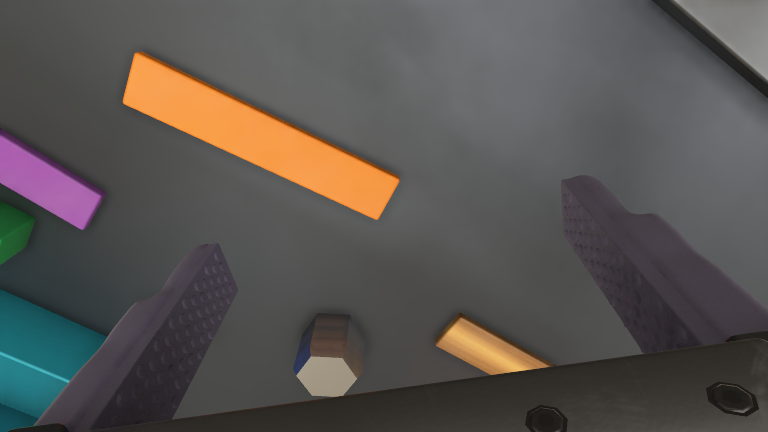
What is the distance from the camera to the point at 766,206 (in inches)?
12.68

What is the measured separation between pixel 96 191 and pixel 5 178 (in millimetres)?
59

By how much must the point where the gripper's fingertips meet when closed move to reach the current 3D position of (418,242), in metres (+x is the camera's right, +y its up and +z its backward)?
(0.024, -0.012, -0.188)

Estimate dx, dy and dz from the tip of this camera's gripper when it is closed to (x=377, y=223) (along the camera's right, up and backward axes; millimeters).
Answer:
(-6, 2, -181)

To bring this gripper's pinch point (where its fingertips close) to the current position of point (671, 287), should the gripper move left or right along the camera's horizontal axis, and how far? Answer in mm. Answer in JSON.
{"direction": "right", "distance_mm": 54}

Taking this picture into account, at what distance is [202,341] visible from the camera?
13.3 cm

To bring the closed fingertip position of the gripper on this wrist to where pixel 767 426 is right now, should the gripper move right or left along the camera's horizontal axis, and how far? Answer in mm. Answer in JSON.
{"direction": "right", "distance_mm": 39}

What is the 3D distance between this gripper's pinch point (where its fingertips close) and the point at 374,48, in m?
0.169

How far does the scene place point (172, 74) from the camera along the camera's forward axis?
283 millimetres

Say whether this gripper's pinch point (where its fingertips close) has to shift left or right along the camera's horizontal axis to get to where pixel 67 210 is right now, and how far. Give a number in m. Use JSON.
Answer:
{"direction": "left", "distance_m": 0.223}

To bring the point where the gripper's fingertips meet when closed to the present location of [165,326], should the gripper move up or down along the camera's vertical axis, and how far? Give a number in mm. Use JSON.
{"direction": "down", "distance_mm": 21}

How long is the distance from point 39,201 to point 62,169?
1.22 inches

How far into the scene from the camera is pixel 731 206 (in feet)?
1.058

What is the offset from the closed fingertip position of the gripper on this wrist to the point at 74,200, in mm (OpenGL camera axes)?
(-216, 18, -169)

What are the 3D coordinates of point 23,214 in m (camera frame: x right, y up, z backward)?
(-0.258, 0.001, -0.333)

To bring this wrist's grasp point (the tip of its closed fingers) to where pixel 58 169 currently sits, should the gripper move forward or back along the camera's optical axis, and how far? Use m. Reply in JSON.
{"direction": "forward", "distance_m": 0.161}

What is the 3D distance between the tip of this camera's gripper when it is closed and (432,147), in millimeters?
167

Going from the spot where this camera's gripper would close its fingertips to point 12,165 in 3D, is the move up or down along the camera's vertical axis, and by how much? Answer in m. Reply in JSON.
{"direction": "up", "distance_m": 0.041}

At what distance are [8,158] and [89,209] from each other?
0.058m

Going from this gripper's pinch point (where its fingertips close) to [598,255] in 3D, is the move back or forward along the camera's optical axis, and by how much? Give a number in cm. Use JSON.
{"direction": "back", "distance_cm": 3.5}
